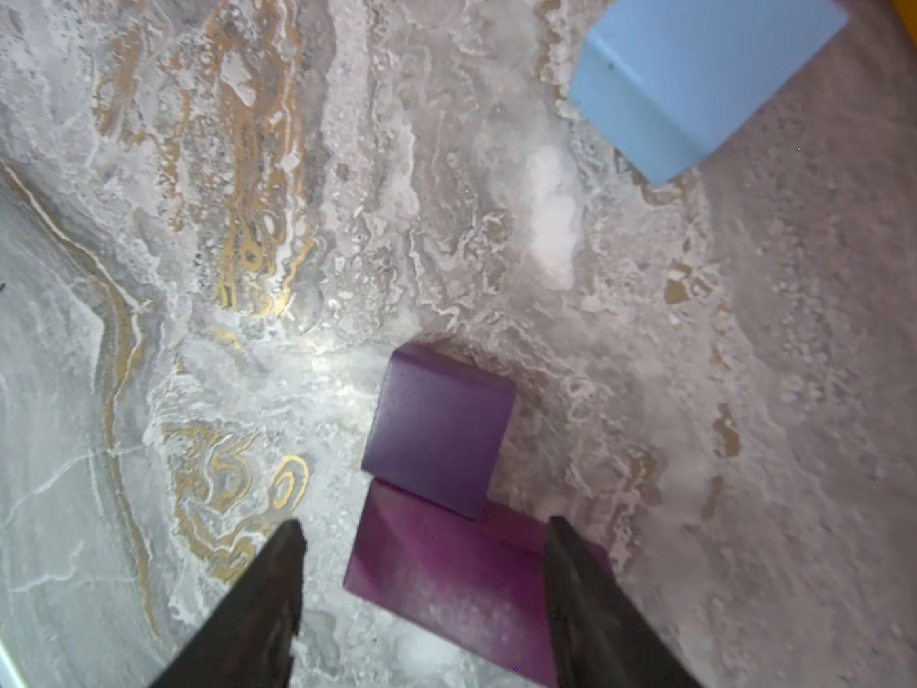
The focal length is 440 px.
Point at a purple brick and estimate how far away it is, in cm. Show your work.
Position in the image: (445, 405)
Edge pixels: (378, 408), (498, 450)
Apparent size = sqrt((498 - 378)^2 + (450 - 408)^2) = 127 px
Actual size: about 3.0 cm
Distance = focal length * actual size / apparent size = 440 * 3.0 / 127 = 10.4 cm
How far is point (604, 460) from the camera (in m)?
0.111
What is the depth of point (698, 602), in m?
0.107
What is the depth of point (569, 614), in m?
0.080
